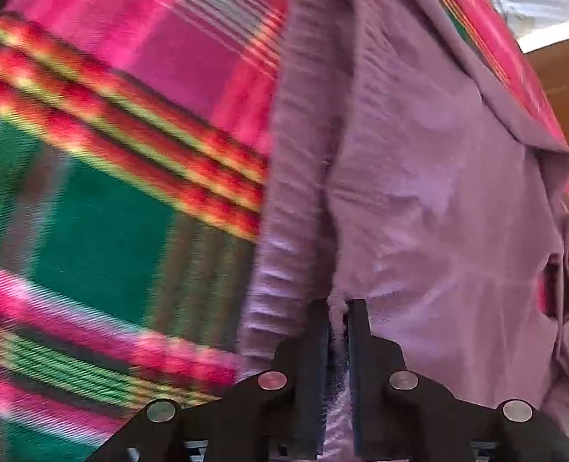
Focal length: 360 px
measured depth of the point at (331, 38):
0.135 meters
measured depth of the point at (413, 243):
0.154 meters
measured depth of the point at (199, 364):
0.103 meters
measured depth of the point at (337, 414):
0.119 meters
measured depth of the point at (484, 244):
0.199 meters
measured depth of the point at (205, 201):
0.111 meters
